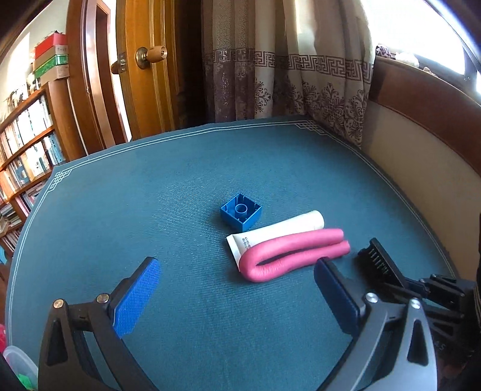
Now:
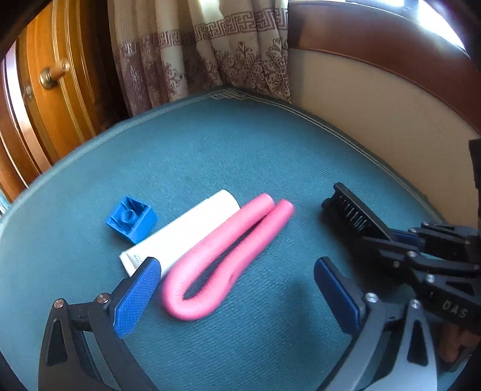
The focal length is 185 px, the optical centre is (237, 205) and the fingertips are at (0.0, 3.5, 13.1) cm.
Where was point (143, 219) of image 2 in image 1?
[253, 214]
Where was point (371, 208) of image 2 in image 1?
[396, 262]
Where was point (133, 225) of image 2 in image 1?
[245, 216]
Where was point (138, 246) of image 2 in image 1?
[245, 233]
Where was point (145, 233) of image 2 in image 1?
[249, 225]
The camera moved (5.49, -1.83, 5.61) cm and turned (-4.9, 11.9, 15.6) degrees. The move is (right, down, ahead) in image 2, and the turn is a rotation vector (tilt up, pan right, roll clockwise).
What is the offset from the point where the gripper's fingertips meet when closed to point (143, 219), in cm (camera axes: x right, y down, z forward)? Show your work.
Match in image 1: (253, 214)
Lens distortion: too large to triangulate
Estimated depth ≈ 13.0 cm
Right of the camera ≈ -7.3 cm
Down from the camera ≈ 1.1 cm
From the fingertips = (right, down, depth) - fingertips = (-7.3, 1.1, 13.0) - (0.0, 3.5, 13.1) = (-7.3, -2.4, -0.1) cm
Is that point where the fingertips would close? no
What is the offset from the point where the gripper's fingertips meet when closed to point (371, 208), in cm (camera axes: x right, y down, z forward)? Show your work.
Match in image 1: (396, 262)
Lens distortion: too large to triangulate
Estimated depth ≈ 15.6 cm
Right of the camera ≈ 14.0 cm
Down from the camera ≈ 0.3 cm
From the fingertips = (right, down, depth) - fingertips = (14.0, 0.3, 15.6) - (0.0, 3.5, 13.1) = (14.0, -3.2, 2.5) cm
Is that point where the fingertips would close? no
